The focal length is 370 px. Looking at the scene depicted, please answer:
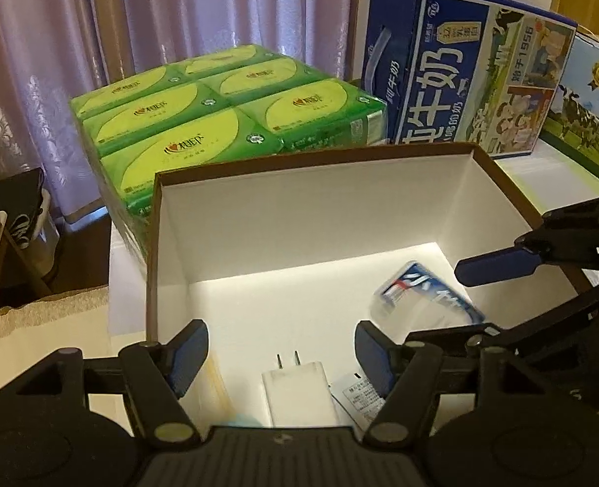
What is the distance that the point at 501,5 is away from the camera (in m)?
0.280

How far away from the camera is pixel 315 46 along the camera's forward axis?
1.229 meters

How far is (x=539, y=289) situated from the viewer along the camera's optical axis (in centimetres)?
21.5

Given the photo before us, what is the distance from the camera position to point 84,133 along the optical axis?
29.7 cm

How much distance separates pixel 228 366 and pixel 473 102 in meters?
0.376

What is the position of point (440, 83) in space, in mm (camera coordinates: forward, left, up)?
(339, -148, 165)

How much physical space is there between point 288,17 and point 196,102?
1002mm

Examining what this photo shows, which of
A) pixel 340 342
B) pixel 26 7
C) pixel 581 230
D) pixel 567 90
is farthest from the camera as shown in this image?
pixel 26 7

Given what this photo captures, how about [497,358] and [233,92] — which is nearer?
[497,358]

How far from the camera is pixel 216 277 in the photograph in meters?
0.304

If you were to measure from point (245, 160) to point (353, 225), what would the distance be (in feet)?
0.361

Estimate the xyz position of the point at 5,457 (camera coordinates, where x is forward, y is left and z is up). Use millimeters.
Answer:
(41, 51, -38)

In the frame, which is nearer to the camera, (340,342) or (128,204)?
(128,204)

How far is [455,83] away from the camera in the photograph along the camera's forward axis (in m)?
0.344

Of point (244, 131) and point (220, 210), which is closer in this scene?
point (220, 210)

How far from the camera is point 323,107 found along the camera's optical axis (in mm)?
327

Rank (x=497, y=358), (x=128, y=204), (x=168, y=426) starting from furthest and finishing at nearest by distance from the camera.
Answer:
1. (x=128, y=204)
2. (x=497, y=358)
3. (x=168, y=426)

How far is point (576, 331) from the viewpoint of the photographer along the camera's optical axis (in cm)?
11.0

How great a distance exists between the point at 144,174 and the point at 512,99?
42.7 cm

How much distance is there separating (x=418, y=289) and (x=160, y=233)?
0.185 m

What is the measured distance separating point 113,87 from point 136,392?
0.398 metres

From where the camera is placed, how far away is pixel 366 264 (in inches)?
12.85

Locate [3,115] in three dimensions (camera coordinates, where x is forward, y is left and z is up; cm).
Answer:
(93.6, 104.9, 45.6)
